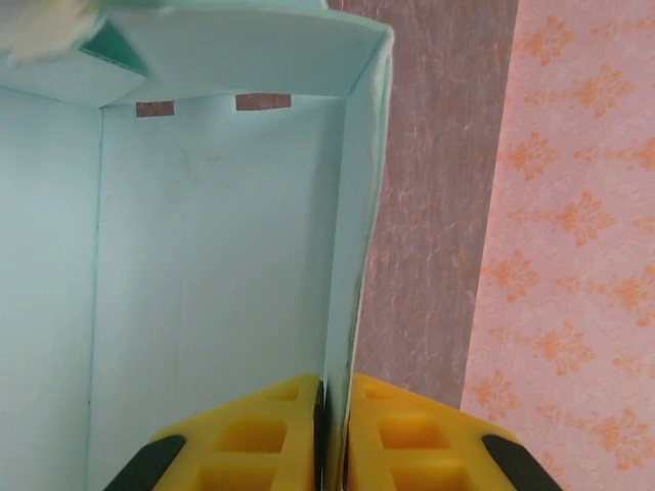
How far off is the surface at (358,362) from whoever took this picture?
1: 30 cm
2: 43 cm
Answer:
1
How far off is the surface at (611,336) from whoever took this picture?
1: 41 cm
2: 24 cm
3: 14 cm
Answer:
1
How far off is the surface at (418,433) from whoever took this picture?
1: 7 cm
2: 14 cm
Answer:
1
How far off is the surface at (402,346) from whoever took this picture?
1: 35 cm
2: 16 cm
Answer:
1
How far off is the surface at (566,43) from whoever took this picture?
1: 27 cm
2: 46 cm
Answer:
2
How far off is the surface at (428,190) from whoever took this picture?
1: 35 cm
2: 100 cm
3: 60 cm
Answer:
1
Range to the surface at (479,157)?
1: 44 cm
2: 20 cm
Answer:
1
